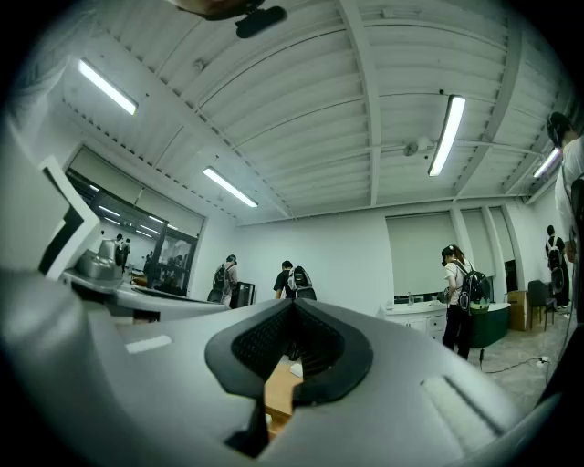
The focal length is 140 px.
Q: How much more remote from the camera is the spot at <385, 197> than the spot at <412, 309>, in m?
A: 0.97 m.
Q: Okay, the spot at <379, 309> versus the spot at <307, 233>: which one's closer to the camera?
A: The spot at <379, 309>.
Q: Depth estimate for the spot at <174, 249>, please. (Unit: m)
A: 2.71 m.
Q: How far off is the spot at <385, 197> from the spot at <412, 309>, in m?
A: 2.01 m.
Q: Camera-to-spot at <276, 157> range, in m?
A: 1.90 m.
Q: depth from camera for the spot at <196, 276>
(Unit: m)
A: 2.89 m.
